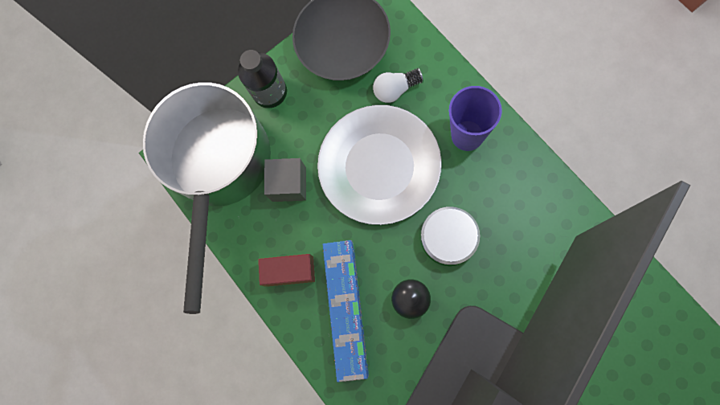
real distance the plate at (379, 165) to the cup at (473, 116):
6.4 inches
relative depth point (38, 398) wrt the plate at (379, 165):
35.4 inches
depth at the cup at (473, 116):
34.9 inches
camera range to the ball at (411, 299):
31.6 inches
